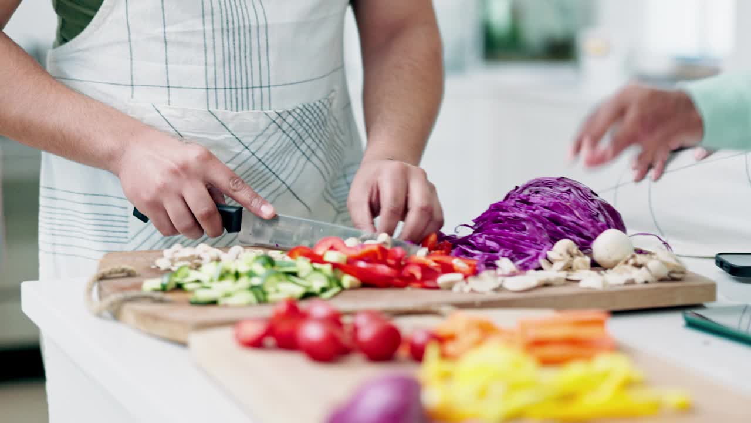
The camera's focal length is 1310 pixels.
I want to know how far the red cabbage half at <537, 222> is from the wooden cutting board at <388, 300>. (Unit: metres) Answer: 0.2 m
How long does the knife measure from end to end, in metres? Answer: 0.3 m
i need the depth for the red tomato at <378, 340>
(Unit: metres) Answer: 1.0 m
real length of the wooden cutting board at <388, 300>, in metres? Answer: 0.6 m
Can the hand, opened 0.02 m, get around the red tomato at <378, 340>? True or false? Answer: false
